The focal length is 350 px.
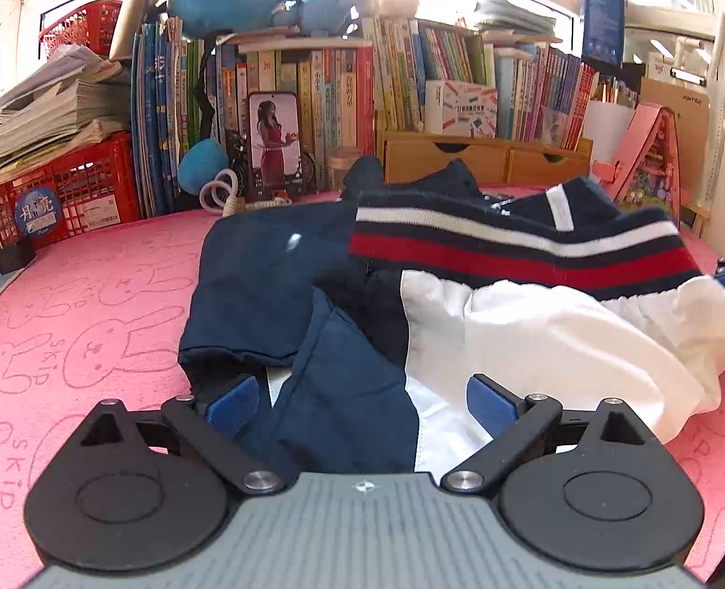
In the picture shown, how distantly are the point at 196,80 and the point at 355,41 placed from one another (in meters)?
0.239

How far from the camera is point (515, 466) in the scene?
63 mm

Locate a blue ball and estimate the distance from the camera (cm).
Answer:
(202,165), 39.6 cm

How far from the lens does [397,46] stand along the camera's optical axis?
0.477 metres

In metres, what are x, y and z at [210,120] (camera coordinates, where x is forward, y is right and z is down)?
(0.403, -0.210, -0.240)

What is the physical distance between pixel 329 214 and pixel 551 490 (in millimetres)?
310

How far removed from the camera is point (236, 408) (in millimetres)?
107

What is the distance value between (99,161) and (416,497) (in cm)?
52.2

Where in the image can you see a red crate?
[74,189]

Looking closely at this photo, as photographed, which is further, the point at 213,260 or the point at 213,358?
the point at 213,260

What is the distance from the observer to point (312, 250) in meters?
0.250

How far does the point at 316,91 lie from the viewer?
464 mm

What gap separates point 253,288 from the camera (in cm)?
21.9

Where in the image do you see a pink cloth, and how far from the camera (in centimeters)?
(101,291), 26.5 centimeters

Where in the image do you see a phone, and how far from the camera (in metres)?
(273, 138), 0.439 metres

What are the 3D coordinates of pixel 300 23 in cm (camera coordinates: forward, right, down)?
(40.1, -9.5, -41.1)

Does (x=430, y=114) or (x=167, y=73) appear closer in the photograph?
(x=167, y=73)

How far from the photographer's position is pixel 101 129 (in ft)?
0.923

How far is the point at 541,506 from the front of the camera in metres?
0.047

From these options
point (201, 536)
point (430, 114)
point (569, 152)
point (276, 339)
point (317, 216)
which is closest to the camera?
point (201, 536)

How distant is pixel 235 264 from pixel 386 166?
0.358 m

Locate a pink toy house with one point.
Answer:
[654,161]
